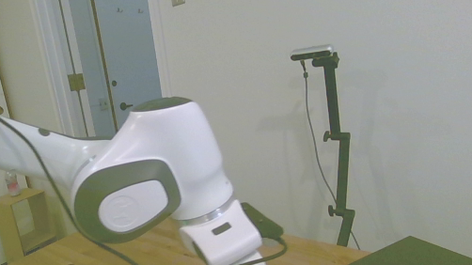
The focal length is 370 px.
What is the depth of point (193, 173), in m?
0.40
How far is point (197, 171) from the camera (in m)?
0.40
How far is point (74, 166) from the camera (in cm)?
45.9
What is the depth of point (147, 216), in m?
0.38
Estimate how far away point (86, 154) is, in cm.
45.1
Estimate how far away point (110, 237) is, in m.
0.38
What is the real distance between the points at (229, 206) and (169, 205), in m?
0.08
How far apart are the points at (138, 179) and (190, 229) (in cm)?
9.5
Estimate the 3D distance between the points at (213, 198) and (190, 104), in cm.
10.8
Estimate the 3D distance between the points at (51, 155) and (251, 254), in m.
0.27
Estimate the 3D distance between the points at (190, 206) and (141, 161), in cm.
7.9
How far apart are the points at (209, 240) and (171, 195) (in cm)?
6.6
